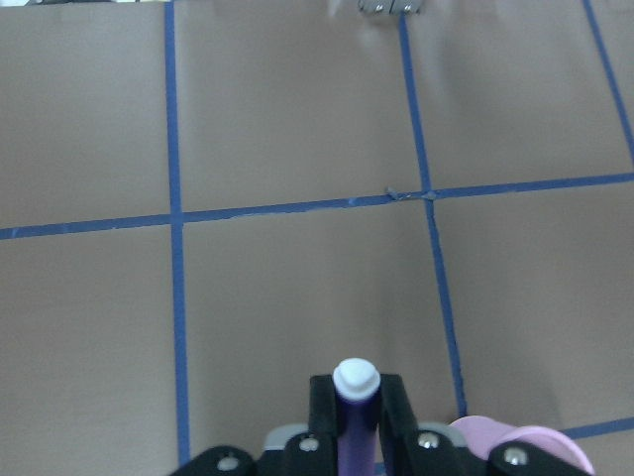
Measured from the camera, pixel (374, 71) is 49 centimetres away.
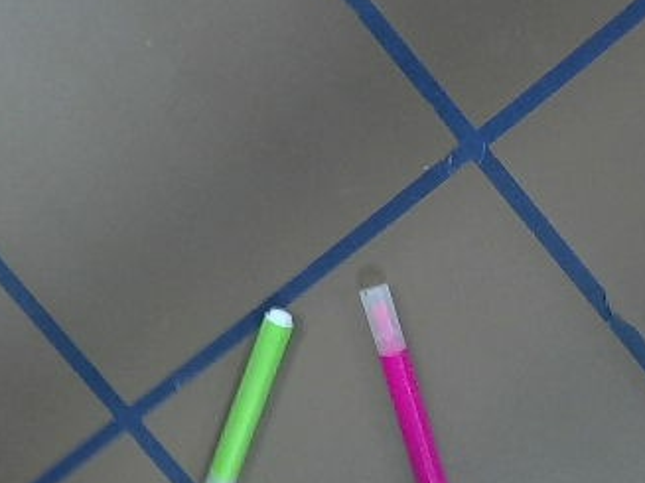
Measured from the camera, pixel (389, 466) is 50 centimetres away.
